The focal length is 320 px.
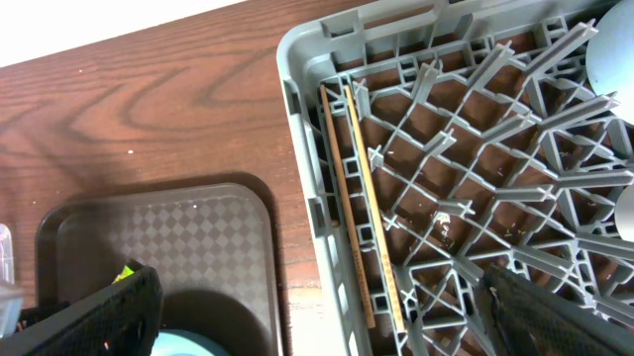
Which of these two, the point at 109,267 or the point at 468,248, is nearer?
the point at 468,248

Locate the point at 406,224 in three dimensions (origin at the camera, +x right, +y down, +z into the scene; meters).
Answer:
(0.088, 0.046, 0.306)

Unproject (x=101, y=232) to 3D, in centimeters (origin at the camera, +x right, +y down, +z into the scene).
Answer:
(-25.8, 6.8, 38.7)

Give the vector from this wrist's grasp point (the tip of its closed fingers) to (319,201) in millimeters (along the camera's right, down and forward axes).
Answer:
(4, -16, 150)

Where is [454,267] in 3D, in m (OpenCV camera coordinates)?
(0.128, 0.083, 0.291)

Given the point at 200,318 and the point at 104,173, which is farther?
the point at 104,173

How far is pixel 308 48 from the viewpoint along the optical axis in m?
0.271

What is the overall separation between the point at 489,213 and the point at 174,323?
35.0 cm

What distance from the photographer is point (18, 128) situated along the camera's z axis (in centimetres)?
42.4

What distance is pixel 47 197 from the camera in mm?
408

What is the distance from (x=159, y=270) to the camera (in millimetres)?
368

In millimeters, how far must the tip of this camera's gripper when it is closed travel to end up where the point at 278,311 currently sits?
265

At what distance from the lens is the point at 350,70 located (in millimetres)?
321

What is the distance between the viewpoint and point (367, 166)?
0.309 meters

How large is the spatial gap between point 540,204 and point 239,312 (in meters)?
0.313

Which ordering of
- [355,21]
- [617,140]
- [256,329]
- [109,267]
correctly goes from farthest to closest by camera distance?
[109,267]
[256,329]
[617,140]
[355,21]

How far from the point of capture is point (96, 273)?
15.11 inches

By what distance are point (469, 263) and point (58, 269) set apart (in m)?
0.470

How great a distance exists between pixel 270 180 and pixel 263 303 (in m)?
0.131

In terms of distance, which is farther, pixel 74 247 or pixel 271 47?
pixel 74 247

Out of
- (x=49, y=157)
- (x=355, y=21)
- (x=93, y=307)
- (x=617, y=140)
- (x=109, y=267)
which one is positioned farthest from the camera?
(x=49, y=157)

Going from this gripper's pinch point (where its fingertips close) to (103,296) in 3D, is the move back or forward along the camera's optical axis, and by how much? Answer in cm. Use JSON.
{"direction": "back", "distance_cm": 2.4}

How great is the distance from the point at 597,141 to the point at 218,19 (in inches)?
15.82

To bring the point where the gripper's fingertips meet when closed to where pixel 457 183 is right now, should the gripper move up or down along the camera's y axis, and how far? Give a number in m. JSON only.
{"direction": "up", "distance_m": 0.028}

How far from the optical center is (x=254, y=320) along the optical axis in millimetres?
341

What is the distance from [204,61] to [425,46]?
247 mm

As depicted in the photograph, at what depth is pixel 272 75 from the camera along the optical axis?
0.359 m
